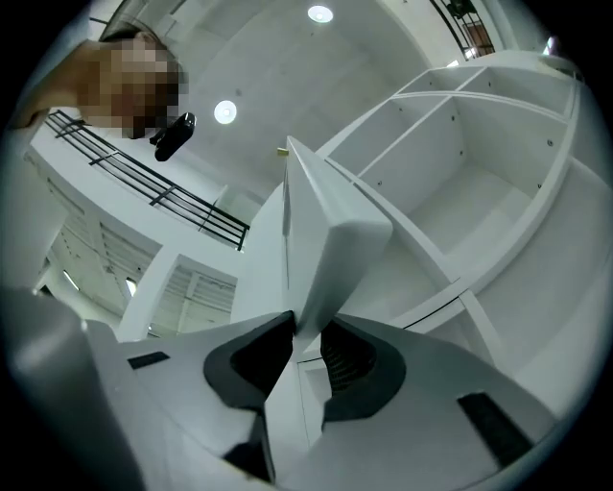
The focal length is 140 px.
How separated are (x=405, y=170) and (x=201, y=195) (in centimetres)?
318.9

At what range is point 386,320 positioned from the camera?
0.343 metres

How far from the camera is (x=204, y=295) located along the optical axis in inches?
82.12

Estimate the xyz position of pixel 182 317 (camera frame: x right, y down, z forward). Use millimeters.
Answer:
(-2898, 1689, 2581)

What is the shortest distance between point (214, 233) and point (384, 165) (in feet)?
7.984

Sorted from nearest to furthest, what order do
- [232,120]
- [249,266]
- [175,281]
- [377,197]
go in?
[377,197] → [249,266] → [175,281] → [232,120]

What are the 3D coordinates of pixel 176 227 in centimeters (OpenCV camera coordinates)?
(-156.3, -21.6, 138.7)

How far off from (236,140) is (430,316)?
385.2 centimetres

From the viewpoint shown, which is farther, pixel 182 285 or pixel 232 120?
pixel 232 120

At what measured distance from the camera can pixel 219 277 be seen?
5.249 ft

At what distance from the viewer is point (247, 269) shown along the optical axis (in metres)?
1.536

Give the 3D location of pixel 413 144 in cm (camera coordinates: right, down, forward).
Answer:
(27.4, -25.8, 27.4)

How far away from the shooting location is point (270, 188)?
3440 mm

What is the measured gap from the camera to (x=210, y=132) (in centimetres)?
236.0

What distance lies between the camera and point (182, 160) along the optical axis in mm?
2413

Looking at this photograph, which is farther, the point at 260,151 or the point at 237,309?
the point at 260,151

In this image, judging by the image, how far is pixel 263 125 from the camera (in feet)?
8.222

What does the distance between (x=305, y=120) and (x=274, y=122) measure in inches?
26.90

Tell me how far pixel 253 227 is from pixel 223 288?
1.089m

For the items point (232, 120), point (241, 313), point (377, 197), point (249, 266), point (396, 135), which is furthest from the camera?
point (232, 120)

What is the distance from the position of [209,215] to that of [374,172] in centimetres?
254.9

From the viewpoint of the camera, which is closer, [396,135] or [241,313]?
[396,135]

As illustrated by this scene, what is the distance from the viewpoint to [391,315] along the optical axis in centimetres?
33.8
